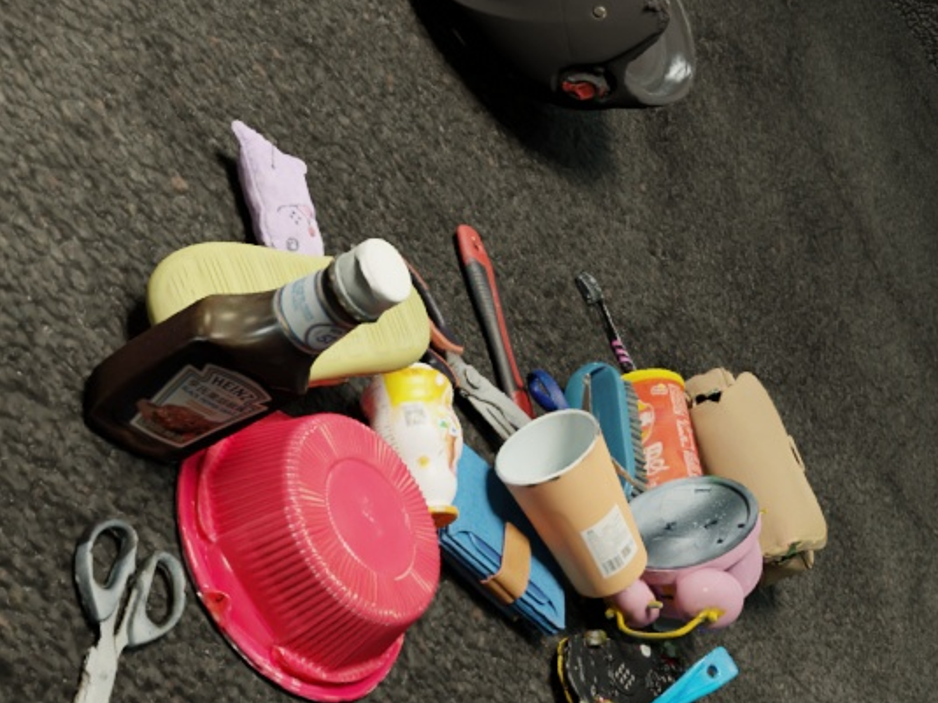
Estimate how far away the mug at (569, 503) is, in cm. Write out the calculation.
Opposite edges: (528, 422), (635, 581)
True size: about 13.7 cm
Apparent size = sqrt((635 - 528)^2 + (581 - 422)^2) = 192 px
Focal length: about 1610 px
Distance = focal length * true size / apparent size = 1610 * 13.7 / 192 = 114.9 cm
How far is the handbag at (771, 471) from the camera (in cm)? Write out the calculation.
Opposite edges: (705, 371), (808, 567)
True size: about 20.0 cm
Apparent size = sqrt((808 - 705)^2 + (567 - 371)^2) = 221 px
Distance = focal length * true size / apparent size = 1610 * 20.0 / 221 = 145.7 cm
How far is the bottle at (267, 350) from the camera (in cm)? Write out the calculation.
Opposite edges: (89, 427), (405, 260)
True size: about 19.0 cm
Apparent size = sqrt((405 - 89)^2 + (427 - 260)^2) = 357 px
Distance = focal length * true size / apparent size = 1610 * 19.0 / 357 = 85.7 cm
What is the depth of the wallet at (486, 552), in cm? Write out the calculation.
Opposite edges: (457, 465), (565, 628)
True size: about 13.8 cm
Apparent size = sqrt((565 - 457)^2 + (628 - 465)^2) = 196 px
Distance = focal length * true size / apparent size = 1610 * 13.8 / 196 = 113.4 cm
